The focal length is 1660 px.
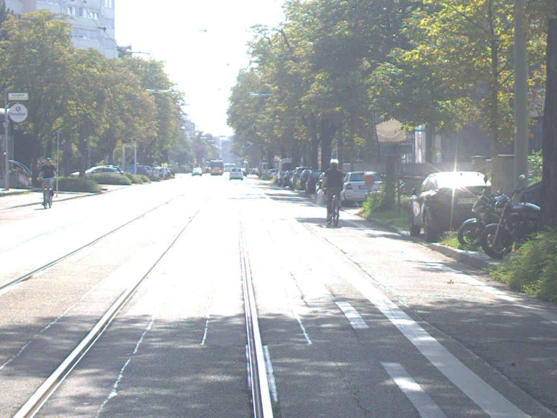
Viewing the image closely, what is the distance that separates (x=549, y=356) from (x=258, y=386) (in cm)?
327

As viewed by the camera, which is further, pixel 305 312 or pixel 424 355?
pixel 305 312

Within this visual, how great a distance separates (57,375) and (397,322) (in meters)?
5.13

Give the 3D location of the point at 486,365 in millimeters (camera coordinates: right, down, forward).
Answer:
(1680, 1260, 13387)

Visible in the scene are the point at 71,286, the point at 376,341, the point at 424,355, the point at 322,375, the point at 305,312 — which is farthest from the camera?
the point at 71,286

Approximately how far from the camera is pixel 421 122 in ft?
142

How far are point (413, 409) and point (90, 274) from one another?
44.4 feet

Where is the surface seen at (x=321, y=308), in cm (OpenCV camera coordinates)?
(48, 109, 1836)

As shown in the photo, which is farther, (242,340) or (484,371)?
(242,340)

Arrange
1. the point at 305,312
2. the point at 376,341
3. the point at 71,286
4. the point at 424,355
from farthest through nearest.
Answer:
the point at 71,286
the point at 305,312
the point at 376,341
the point at 424,355

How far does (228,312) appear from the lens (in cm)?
1776

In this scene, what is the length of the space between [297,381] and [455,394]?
1.26 meters

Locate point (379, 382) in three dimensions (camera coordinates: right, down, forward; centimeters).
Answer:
(73, 125, 1203)

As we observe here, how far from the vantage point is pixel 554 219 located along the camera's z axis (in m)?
27.6

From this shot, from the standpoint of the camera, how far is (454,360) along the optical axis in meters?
13.6

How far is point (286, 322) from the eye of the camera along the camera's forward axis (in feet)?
54.5

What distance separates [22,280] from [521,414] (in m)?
13.0

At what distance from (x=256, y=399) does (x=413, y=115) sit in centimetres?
3255

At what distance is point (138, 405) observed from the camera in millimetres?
10935

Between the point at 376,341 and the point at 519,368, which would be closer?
the point at 519,368

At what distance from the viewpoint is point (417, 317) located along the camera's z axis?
17576 millimetres

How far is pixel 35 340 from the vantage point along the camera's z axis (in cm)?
1467

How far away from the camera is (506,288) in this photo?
23206mm
